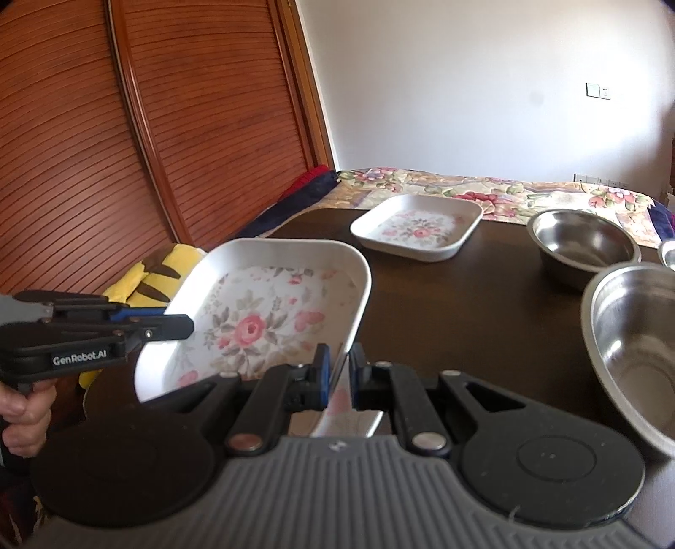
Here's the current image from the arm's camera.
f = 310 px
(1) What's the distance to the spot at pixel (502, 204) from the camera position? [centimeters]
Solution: 99.6 centimeters.
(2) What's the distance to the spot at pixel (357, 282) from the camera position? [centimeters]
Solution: 16.7 centimeters.
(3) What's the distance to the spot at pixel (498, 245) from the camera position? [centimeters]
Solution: 31.7 centimeters.
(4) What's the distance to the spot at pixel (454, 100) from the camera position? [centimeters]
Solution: 165.3 centimeters.
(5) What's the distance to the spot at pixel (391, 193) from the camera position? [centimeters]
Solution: 119.6 centimeters.
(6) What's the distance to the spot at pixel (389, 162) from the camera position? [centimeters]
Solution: 214.0 centimeters.
